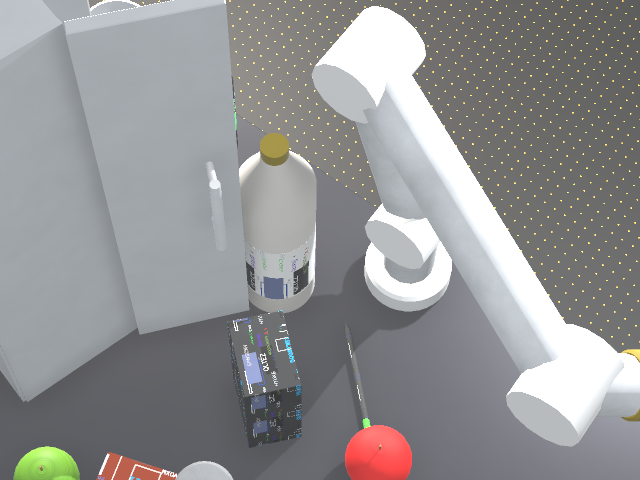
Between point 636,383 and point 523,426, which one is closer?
point 636,383

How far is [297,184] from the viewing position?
4.818 ft

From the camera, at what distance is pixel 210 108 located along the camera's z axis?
1289mm

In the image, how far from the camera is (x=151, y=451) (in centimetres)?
160.1

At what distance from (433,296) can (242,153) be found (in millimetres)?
319

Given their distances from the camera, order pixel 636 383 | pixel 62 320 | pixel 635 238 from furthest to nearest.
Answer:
pixel 635 238 > pixel 62 320 > pixel 636 383

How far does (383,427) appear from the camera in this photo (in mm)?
1558

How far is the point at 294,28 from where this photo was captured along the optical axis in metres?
2.72

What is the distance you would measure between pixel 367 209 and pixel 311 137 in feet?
2.82

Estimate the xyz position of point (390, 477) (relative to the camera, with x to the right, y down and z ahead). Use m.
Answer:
(0.077, 0.260, 1.532)

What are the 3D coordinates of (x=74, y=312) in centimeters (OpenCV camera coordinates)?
(-27.0, 8.0, 153.9)

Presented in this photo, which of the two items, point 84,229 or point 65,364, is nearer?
point 84,229

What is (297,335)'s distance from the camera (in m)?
1.67

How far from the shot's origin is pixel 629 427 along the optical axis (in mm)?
1622

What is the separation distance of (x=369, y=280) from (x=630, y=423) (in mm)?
347

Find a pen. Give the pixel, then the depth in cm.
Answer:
[356, 376], 164.0 cm

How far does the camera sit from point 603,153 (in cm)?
259.0

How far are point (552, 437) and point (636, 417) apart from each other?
8.6 centimetres

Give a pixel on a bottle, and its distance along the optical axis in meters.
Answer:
(278, 226), 1.493 meters
